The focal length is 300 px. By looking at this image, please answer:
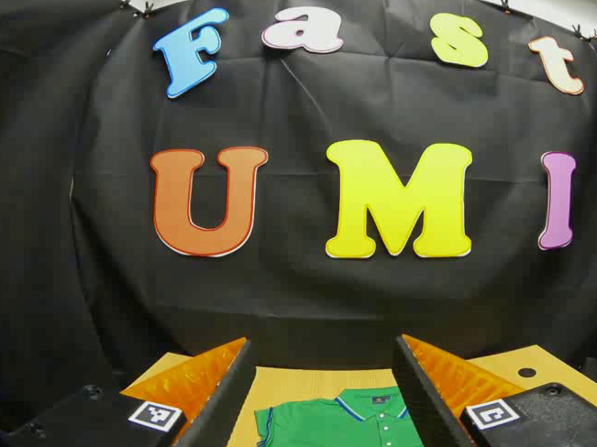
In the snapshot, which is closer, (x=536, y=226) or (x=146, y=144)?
(x=536, y=226)

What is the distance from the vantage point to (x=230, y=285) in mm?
662

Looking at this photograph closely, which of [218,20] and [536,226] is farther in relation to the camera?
[218,20]

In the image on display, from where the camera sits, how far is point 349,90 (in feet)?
2.075

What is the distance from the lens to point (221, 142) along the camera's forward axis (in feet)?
2.202

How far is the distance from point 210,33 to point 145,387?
3.052 feet

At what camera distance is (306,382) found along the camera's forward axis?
0.603 m

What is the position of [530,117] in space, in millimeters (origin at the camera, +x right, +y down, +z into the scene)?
(619, -335, 562)

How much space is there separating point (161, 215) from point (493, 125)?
889 millimetres

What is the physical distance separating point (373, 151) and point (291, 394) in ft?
2.138

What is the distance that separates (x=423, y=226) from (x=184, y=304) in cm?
61.1

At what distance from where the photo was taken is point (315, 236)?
645mm

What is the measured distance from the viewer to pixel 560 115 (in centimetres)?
51.5

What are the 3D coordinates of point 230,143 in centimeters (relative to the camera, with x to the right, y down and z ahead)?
(-16.6, -21.7, 66.9)

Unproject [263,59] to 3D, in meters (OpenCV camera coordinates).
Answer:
(-0.105, -0.494, 0.664)

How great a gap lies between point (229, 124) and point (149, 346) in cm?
72.1

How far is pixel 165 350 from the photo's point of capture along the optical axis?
694 millimetres

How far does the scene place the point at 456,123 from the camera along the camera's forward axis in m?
0.610

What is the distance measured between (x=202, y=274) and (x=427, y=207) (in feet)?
1.821

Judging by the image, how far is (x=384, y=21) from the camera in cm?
61.5
